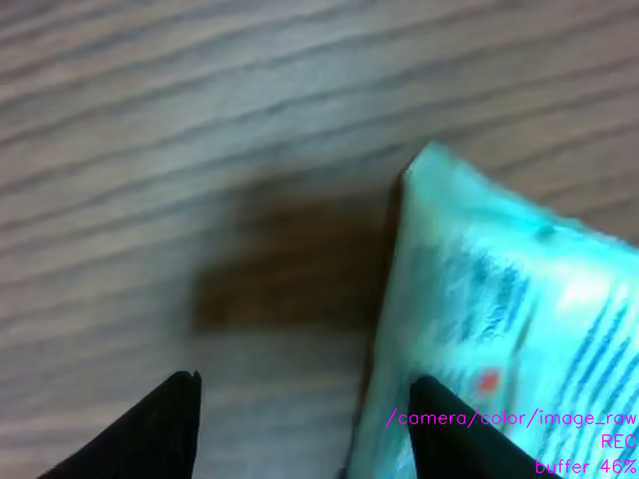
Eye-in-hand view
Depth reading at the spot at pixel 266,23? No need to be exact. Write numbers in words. eleven centimetres
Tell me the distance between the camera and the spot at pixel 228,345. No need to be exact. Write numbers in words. twelve centimetres
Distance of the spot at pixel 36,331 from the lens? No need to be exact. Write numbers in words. twelve centimetres
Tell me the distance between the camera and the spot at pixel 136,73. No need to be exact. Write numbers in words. eleven centimetres
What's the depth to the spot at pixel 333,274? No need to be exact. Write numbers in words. twelve centimetres
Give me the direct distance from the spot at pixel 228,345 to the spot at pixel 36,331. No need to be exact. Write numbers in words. five centimetres
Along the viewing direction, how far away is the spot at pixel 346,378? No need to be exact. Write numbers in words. twelve centimetres
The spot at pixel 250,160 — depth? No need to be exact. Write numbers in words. eleven centimetres
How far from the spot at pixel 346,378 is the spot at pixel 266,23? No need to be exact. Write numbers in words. ten centimetres
